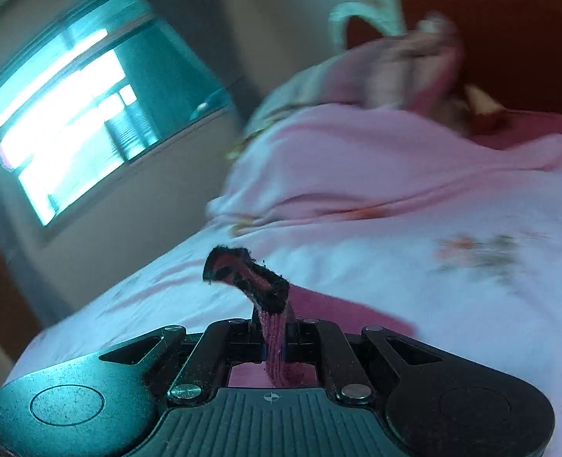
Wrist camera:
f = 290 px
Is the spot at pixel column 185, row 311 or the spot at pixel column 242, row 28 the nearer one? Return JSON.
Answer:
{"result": "spot at pixel column 185, row 311"}
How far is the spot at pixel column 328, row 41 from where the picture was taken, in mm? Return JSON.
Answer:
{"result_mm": 1132}
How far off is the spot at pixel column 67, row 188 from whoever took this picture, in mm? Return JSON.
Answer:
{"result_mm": 1574}
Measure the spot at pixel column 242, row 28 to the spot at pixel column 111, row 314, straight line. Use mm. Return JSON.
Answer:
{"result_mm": 1728}
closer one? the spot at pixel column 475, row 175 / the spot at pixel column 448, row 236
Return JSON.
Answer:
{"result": "spot at pixel column 448, row 236"}
